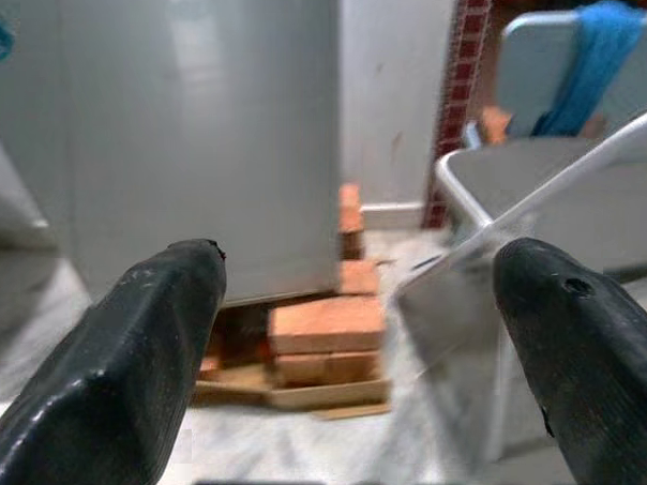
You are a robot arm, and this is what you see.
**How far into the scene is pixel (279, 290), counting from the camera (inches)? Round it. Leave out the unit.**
33

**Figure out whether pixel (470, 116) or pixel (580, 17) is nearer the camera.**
pixel (580, 17)

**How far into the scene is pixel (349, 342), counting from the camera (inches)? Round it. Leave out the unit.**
33

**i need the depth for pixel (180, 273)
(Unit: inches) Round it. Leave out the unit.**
3

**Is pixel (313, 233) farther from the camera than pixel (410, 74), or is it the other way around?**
pixel (410, 74)

